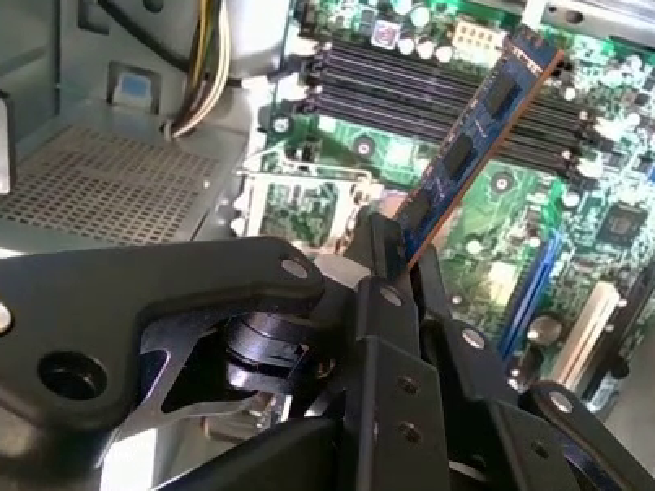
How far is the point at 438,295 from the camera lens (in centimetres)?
13.7

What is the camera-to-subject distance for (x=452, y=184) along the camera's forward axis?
0.469 feet

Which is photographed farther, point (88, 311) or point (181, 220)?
point (181, 220)

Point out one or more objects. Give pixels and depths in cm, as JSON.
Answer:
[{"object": "ram", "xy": [477, 150], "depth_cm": 13.9}, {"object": "green motherboard", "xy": [631, 215], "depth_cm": 33.9}]

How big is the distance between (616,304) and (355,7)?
8.57 inches

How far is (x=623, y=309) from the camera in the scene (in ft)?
1.19

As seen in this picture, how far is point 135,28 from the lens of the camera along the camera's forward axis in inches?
12.61

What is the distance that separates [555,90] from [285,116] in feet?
0.44

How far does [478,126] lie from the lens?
5.56 inches

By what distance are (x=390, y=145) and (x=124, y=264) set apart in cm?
25.3

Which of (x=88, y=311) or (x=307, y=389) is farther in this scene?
(x=307, y=389)

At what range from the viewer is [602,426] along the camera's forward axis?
109mm

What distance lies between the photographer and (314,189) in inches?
13.59

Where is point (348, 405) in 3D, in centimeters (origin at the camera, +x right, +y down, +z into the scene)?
(0.3, 2.2, 8.8)

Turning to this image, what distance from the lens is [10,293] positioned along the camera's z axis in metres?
0.08

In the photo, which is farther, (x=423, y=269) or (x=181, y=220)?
(x=181, y=220)

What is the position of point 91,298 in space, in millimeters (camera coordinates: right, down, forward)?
(-30, 7, 82)

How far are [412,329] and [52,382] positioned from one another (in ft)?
0.20
